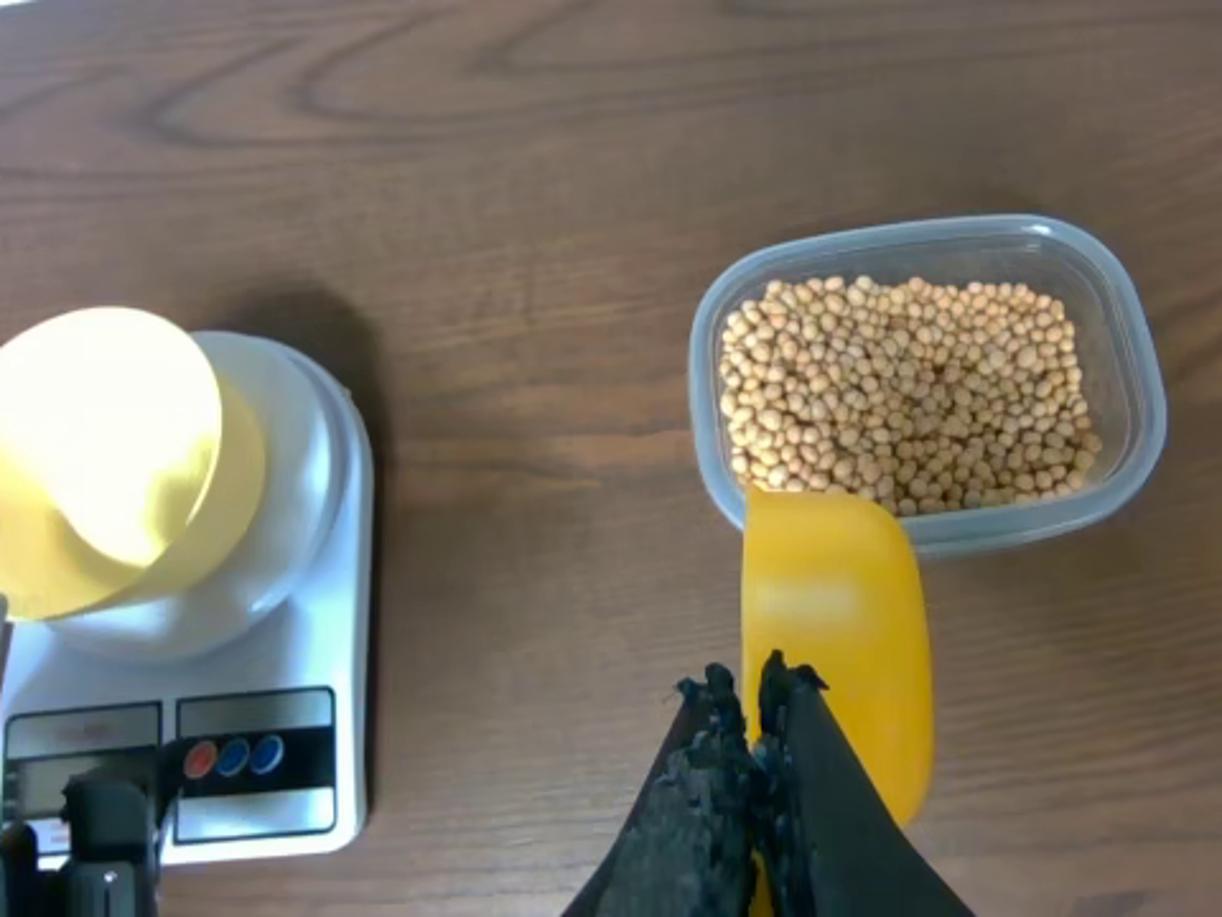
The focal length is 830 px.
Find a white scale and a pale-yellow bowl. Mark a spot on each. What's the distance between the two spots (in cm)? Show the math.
White scale: at (222, 666), depth ≈ 33.2 cm
Pale-yellow bowl: at (92, 454), depth ≈ 33.8 cm
Gap in the image plane ≈ 10.3 cm
Depth gap = 33.8 − 33.2 = 0.6 cm
Straight-line distance = √(gap in the image plane² + depth gap²) = √(10.3² + 0.6²) = 10.3 cm
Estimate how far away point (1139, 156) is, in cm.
39.2
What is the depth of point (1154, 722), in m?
0.31
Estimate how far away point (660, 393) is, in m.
0.37
